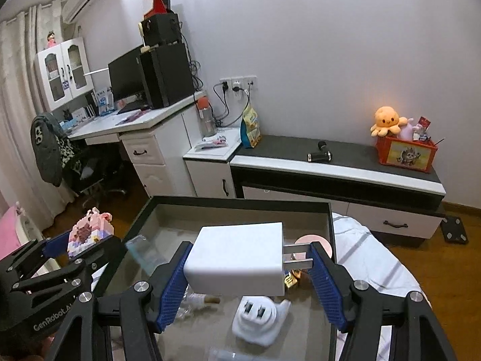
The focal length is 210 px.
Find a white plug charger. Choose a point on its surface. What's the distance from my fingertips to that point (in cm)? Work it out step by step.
Where the fingertips would meet: pixel (251, 250), depth ≈ 12.9 cm
White plug charger: pixel (237, 260), depth ≈ 9.5 cm
Forward = object depth - fingertip depth = 9.5 - 12.9 = -3.4 cm
Right of the fingertips ≈ -0.7 cm
Down from the fingertips ≈ -0.5 cm
Total distance = sqrt(forward^2 + right^2 + down^2) = sqrt((-3.4)^2 + (-0.7)^2 + (-0.5)^2) = 3.5 cm
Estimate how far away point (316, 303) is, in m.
0.208
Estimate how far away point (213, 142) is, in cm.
119.8
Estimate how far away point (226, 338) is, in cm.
18.9
